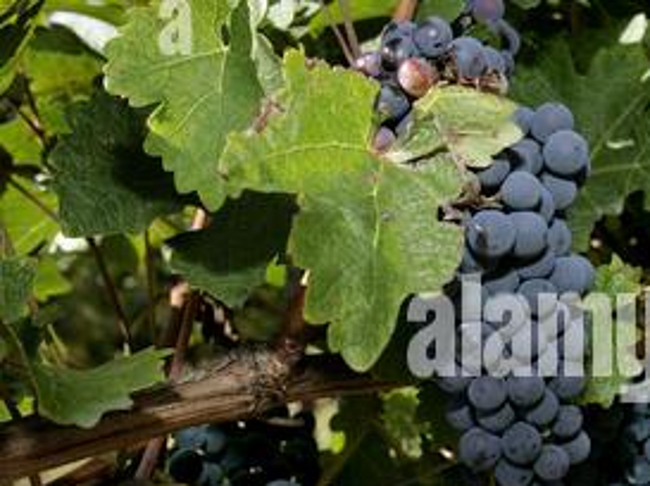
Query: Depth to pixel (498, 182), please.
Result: Approximately 74.6 cm.
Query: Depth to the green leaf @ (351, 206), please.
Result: Approximately 71.5 cm.
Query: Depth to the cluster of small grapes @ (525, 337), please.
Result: Approximately 75.6 cm.
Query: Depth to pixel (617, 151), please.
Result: Approximately 87.8 cm.
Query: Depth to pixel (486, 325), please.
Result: Approximately 75.4 cm.
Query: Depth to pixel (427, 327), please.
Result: Approximately 76.4 cm.
